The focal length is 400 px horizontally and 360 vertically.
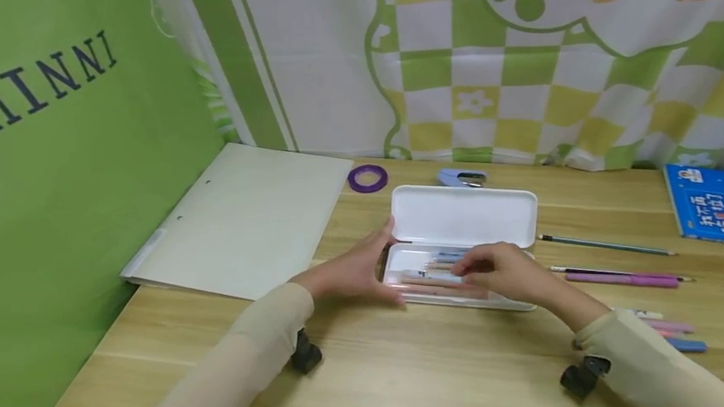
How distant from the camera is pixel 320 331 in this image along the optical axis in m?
0.53

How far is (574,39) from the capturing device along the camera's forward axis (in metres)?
0.48

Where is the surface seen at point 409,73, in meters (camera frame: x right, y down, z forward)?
(0.069, -0.210, 0.565)

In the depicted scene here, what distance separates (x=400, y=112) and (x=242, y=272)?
0.36m

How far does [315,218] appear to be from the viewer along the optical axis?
66.8 centimetres

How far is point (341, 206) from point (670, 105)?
0.54m

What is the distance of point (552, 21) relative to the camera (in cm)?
46.5

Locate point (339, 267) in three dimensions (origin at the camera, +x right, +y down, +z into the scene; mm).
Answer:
(-26, 85, 497)

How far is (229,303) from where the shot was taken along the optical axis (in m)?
0.60

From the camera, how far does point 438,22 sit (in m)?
0.50

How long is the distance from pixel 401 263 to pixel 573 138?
0.36 meters

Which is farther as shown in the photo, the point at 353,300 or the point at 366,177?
the point at 366,177

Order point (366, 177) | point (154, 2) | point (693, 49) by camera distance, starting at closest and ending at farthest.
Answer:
point (693, 49), point (154, 2), point (366, 177)

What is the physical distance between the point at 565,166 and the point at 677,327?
1.048 ft

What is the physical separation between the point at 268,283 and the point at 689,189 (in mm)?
667

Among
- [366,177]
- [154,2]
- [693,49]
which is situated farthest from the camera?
[366,177]

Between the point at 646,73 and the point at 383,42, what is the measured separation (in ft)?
1.15

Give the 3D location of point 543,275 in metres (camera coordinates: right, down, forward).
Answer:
(0.188, 0.083, 0.406)

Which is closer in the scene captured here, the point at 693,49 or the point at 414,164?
the point at 693,49

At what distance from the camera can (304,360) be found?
1.546 feet

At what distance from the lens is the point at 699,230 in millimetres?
532

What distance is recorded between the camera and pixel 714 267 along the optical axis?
49.7 cm
